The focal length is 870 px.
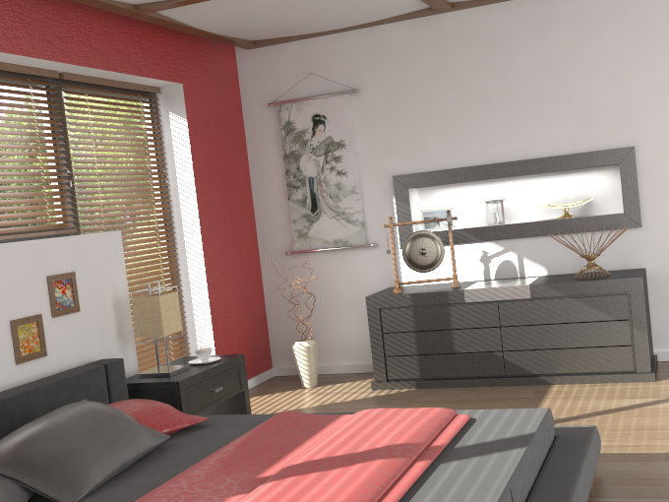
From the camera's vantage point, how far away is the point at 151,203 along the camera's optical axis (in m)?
5.65

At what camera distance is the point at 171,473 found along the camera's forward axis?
314cm

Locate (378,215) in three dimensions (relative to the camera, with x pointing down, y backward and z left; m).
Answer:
(-0.25, -6.11, -0.31)

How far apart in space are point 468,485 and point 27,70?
3.23m

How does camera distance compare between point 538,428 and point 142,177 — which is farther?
point 142,177

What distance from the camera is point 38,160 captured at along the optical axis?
4.62 metres

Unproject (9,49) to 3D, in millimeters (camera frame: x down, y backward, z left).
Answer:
(-966, -4236, 1561)

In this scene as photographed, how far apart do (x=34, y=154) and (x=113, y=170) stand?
75cm

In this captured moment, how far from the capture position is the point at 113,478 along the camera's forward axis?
317cm

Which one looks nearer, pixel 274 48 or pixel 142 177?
pixel 142 177

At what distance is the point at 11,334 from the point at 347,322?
110 inches

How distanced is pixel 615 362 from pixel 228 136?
3.03 metres

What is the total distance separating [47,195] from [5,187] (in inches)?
11.3

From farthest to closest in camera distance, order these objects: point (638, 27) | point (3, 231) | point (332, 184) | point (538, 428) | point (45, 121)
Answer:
point (332, 184), point (638, 27), point (45, 121), point (3, 231), point (538, 428)

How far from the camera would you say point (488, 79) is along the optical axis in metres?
5.75

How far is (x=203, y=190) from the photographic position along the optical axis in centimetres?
581

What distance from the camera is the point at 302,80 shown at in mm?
6234

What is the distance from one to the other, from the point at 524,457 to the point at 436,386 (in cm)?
258

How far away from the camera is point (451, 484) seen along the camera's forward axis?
2.66 meters

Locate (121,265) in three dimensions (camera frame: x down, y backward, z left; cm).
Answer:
(8, -474, 115)

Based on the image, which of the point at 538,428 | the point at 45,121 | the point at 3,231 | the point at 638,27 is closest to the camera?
the point at 538,428

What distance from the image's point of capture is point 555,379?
5178 millimetres
